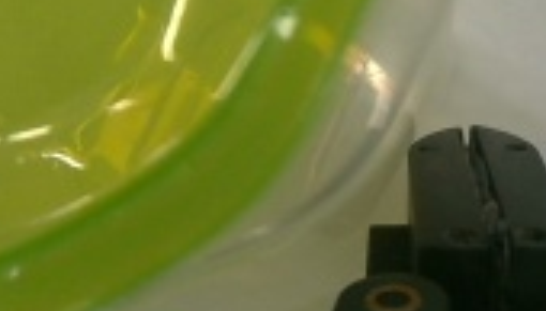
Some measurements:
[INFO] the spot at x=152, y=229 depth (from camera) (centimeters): 11
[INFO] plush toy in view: Nope
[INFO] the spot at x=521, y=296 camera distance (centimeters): 7
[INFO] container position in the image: x=49, y=65
